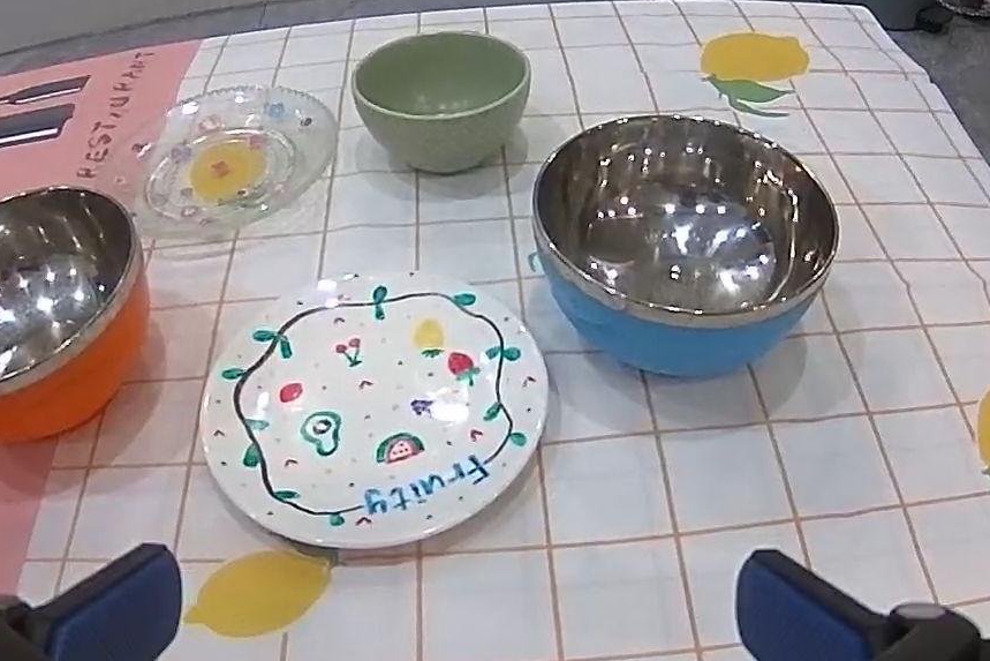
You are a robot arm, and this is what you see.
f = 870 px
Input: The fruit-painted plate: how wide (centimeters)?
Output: 14.7 cm
